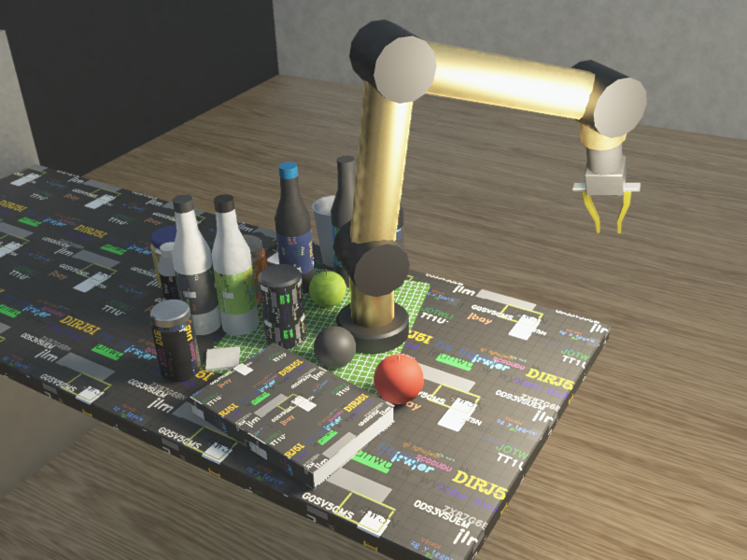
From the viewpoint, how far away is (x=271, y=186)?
12.278 ft

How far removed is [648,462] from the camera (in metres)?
2.176

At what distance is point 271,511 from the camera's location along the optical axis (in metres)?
2.066

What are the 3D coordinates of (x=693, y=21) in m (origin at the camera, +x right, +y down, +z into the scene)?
(1.541, -1.249, 3.918)

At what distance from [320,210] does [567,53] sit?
10.433 ft

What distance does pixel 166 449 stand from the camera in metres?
1.128

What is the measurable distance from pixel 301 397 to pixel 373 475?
162 millimetres

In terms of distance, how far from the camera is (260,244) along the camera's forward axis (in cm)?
135.8

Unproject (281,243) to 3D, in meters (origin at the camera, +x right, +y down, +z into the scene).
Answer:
(-0.155, -0.062, 1.374)

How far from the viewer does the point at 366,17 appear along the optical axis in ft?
15.466

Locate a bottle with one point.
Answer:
[194, 269]

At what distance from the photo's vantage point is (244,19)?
4.744 meters

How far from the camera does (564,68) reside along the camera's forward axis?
115.2 cm

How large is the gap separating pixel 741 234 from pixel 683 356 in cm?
92.2

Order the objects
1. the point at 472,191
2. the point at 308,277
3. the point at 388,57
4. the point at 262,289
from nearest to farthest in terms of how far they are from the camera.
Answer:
1. the point at 388,57
2. the point at 262,289
3. the point at 308,277
4. the point at 472,191

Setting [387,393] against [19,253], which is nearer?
[387,393]

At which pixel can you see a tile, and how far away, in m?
(222, 358), 1.261 m

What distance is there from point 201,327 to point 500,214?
2304mm
